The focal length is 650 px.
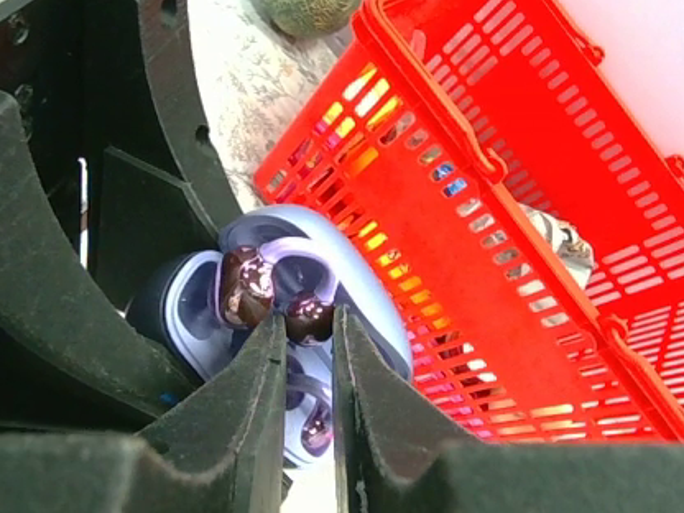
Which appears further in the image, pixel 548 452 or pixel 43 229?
pixel 43 229

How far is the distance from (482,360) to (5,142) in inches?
20.45

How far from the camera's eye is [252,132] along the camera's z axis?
0.665 meters

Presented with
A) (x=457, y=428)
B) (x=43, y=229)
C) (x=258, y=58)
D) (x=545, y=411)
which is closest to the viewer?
(x=457, y=428)

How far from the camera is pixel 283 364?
0.380 feet

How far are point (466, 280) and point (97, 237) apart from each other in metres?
0.400

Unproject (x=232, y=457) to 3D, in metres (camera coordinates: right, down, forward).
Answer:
(-0.012, 0.022, 0.069)

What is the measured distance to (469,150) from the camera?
449 millimetres

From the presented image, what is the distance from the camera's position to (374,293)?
6.02 inches

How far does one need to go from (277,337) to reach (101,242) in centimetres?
6.7

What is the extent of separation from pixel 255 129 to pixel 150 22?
21.91 inches

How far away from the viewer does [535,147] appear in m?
0.739

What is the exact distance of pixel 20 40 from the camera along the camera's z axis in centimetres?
10.9

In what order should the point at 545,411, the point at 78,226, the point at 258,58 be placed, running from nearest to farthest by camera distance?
1. the point at 78,226
2. the point at 545,411
3. the point at 258,58

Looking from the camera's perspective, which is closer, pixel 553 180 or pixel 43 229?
pixel 43 229

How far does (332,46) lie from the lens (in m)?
0.804

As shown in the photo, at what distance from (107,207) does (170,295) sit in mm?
36

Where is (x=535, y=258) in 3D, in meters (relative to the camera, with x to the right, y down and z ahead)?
(0.137, 0.002, 0.466)

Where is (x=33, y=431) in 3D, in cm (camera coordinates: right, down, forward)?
(-6.5, 3.7, 13.4)

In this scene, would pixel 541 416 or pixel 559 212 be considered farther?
pixel 559 212

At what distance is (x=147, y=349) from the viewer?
130 millimetres

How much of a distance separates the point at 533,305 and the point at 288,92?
0.375 meters

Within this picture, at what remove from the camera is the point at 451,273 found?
21.07 inches
